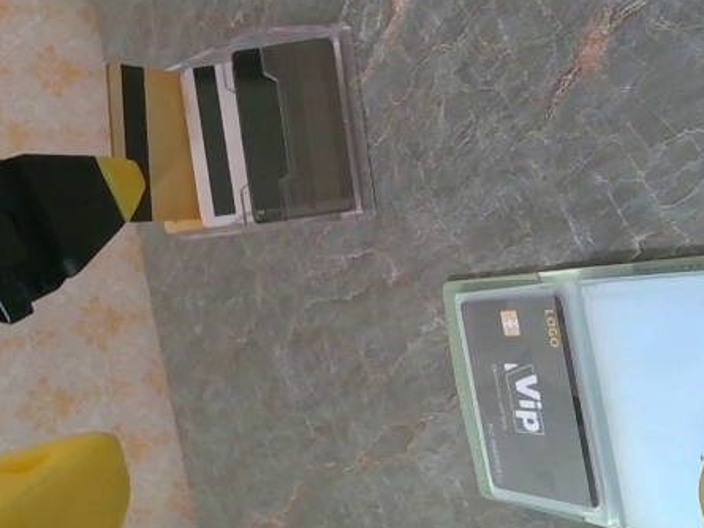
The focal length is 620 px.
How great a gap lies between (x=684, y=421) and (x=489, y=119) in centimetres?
14.0

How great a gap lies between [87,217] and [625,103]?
0.242m

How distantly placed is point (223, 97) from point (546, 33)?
183 millimetres

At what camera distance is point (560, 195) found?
0.777ft

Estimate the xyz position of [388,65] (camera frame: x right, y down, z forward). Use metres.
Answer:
(0.018, -0.100, 0.305)

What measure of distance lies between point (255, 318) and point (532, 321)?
0.865ft

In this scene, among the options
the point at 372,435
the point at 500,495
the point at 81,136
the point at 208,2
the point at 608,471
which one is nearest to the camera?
the point at 608,471

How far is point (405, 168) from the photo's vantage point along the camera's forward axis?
30.8cm

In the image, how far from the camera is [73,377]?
68.1 cm

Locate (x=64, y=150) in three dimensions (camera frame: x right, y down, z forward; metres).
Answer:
(-0.315, -0.125, 0.702)

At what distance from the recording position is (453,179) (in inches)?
11.13

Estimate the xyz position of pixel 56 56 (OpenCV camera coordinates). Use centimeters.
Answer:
(-32.8, -23.3, 70.7)

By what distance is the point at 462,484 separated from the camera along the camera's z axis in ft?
1.028

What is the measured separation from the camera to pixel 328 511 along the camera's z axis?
42.8 cm

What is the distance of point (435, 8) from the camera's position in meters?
0.273

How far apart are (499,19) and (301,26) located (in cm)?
15.1

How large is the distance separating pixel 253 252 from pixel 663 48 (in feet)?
1.052

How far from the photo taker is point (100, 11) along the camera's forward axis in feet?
2.128

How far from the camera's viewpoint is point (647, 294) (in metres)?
0.207

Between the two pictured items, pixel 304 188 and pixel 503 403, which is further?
pixel 304 188

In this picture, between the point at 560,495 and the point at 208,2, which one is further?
the point at 208,2

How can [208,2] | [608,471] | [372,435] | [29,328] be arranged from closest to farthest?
[608,471]
[372,435]
[208,2]
[29,328]

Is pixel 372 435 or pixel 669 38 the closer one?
pixel 669 38
